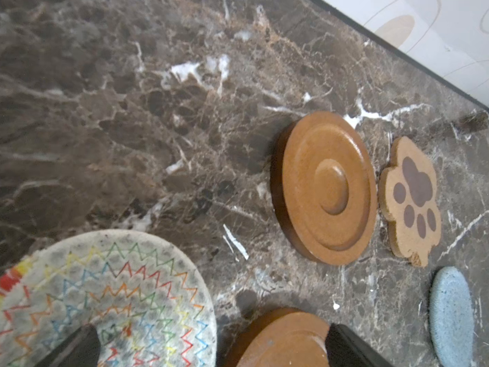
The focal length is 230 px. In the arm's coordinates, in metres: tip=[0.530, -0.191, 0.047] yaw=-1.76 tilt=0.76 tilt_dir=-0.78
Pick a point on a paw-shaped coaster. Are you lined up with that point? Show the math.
Paw-shaped coaster: at (407, 181)
Spot straight below the gripper: (188, 323)
Error right in the image ≈ 0.243 m
Error up in the image ≈ 0.094 m
Image right, in the arm's axes = (cos(yaw), sin(yaw)) = (cos(-1.76), sin(-1.76)) = (-0.188, -0.982)
Image up, in the arm's axes = (-sin(yaw), cos(yaw)) = (0.982, -0.188)
Move = error right * image right + error up * image up = 0.243 * (-0.188, -0.982) + 0.094 * (0.982, -0.188) = (0.047, -0.256) m
Target = tip + move = (0.530, -0.191) + (0.047, -0.256) = (0.577, -0.447) m
Distance to move = sqrt(0.047^2 + (-0.256)^2) = 0.260 m
Lined up (within 0.02 m)? 0.260 >= 0.02, so no
